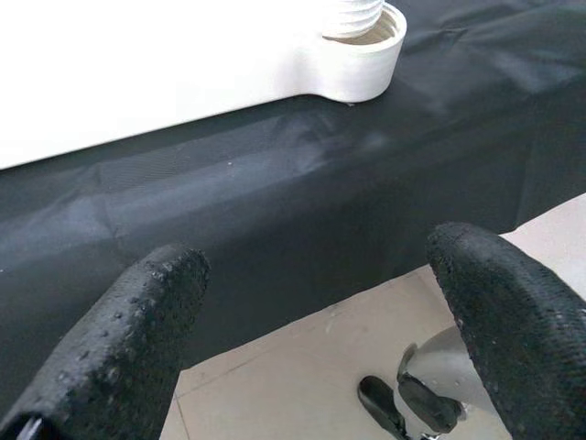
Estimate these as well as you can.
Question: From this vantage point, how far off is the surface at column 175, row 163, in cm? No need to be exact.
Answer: Roughly 23 centimeters from the viewpoint.

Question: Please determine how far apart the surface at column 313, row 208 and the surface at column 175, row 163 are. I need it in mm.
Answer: Best guess: 88 millimeters.

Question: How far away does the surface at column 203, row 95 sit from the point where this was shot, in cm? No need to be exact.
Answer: The surface at column 203, row 95 sits about 24 centimeters away.

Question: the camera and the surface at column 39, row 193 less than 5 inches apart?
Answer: No

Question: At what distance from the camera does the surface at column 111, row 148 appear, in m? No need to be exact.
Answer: It's about 0.23 meters away.

